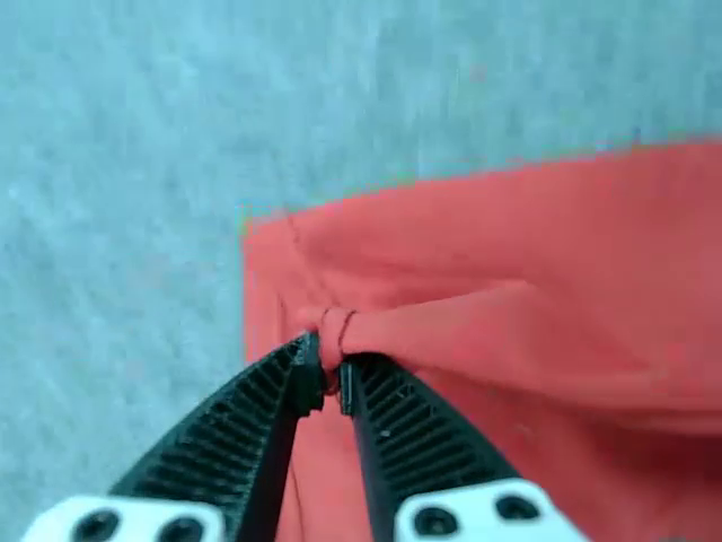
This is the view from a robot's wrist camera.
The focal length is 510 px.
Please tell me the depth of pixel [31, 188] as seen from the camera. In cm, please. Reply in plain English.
I'd estimate 22.2 cm.
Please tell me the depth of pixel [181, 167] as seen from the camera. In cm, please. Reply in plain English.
I'd estimate 21.4 cm.
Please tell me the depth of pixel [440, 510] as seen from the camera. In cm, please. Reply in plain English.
I'd estimate 7.4 cm.
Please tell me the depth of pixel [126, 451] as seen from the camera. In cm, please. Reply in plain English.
I'd estimate 21.0 cm.
